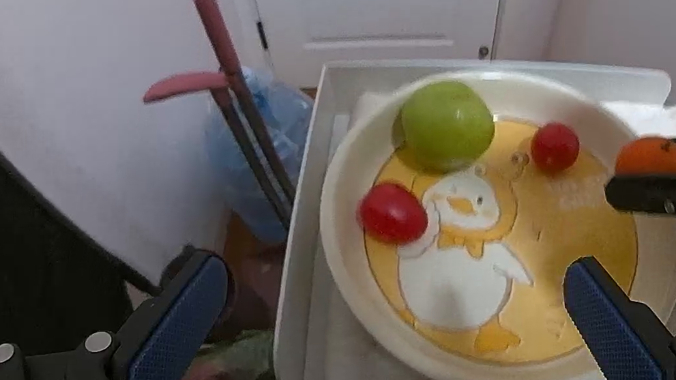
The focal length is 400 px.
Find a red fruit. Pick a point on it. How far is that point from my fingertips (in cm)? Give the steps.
Where the fingertips would meet: pixel (397, 248), depth ≈ 13.1 cm
Red fruit: pixel (390, 216), depth ≈ 19.4 cm
Forward = object depth - fingertip depth = 19.4 - 13.1 = 6.3 cm
Right of the fingertips ≈ -0.3 cm
Down from the fingertips ≈ 0.0 cm
Straight-line distance = sqrt(forward^2 + right^2 + down^2) = sqrt(6.3^2 + (-0.3)^2 + 0.0^2) = 6.3 cm
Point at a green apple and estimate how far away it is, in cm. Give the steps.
Position in the image: (448, 124)
Edge pixels: (423, 87), (469, 163)
Size in the image = sqrt((469 - 423)^2 + (163 - 87)^2) = 89 px
Real size ≈ 4.9 cm
Depth = focal length * real size / size in the image = 400 * 4.9 / 89 = 22.0 cm
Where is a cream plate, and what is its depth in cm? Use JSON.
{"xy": [466, 304], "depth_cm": 18.6}
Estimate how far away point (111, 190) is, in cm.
57.0
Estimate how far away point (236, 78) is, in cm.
38.4
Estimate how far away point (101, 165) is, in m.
0.545
